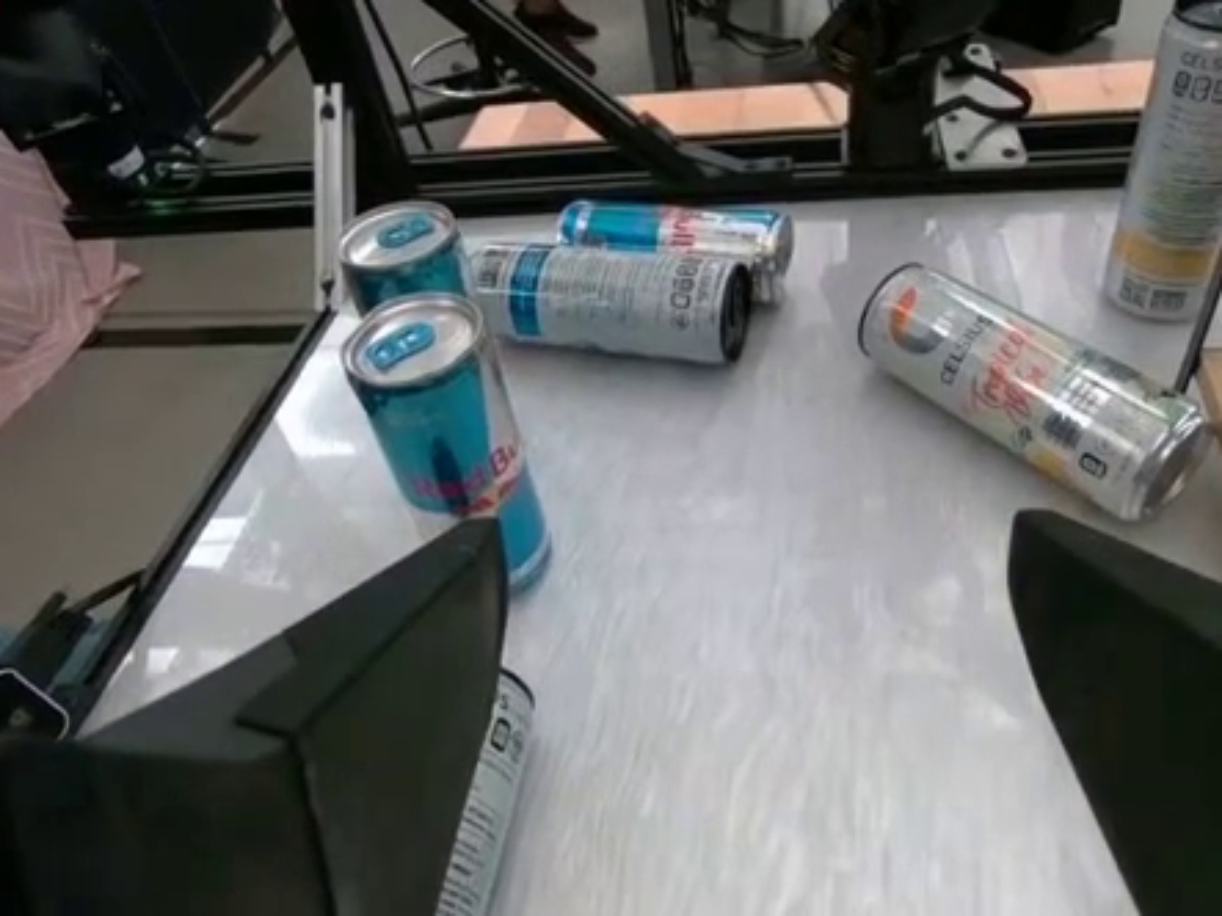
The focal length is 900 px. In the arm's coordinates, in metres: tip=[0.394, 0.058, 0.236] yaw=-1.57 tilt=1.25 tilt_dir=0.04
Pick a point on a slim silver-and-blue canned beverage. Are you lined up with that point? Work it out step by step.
Slim silver-and-blue canned beverage: pixel (404, 257)
Where the gripper would land if lowered straight down: below the picture
Gap right in the picture ≈ -0.133 m
Gap up in the picture ≈ 0.252 m
Picture right, in the arm's axes = (cos(yaw), sin(yaw)) = (cos(-1.57), sin(-1.57)) = (0.001, -1.000)
Picture up, in the arm's axes = (-sin(yaw), cos(yaw)) = (1.000, 0.001)
Move = gap right × picture right + gap up × picture up = -0.133 × (0.001, -1.000) + 0.252 × (1.000, 0.001) = (0.252, 0.133) m
Goal = tip + move = (0.394, 0.058) + (0.252, 0.133) = (0.646, 0.191) m
Distance to move = √(0.252² + 0.133²) = 0.285 m
Lined up (within 0.02 m)? 0.285 ≥ 0.02, so no
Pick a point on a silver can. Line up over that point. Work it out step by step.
Silver can: pixel (1102, 429)
Where the gripper would land if lowered straight down: below the picture
Gap right in the picture ≈ 0.144 m
Gap up in the picture ≈ 0.205 m
Picture right, in the arm's axes = (cos(yaw), sin(yaw)) = (cos(-1.57), sin(-1.57)) = (0.001, -1.000)
Picture up, in the arm's axes = (-sin(yaw), cos(yaw)) = (1.000, 0.001)
Move = gap right × picture right + gap up × picture up = 0.144 × (0.001, -1.000) + 0.205 × (1.000, 0.001) = (0.205, -0.144) m
Goal = tip + move = (0.394, 0.058) + (0.205, -0.144) = (0.599, -0.086) m
Distance to move = √(0.205² + (-0.144)²) = 0.251 m
Lined up to begin with (within 0.02 m)? 0.251 ≥ 0.02, so no
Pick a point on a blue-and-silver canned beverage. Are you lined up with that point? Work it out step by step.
Blue-and-silver canned beverage: pixel (420, 351)
Where the gripper would land if lowered straight down: below the picture
Gap right in the picture ≈ -0.113 m
Gap up in the picture ≈ 0.188 m
Picture right, in the arm's axes = (cos(yaw), sin(yaw)) = (cos(-1.57), sin(-1.57)) = (0.001, -1.000)
Picture up, in the arm's axes = (-sin(yaw), cos(yaw)) = (1.000, 0.001)
Move = gap right × picture right + gap up × picture up = -0.113 × (0.001, -1.000) + 0.188 × (1.000, 0.001) = (0.188, 0.113) m
Goal = tip + move = (0.394, 0.058) + (0.188, 0.113) = (0.582, 0.171) m
Distance to move = √(0.188² + 0.113²) = 0.219 m
Lined up (within 0.02 m)? 0.219 ≥ 0.02, so no
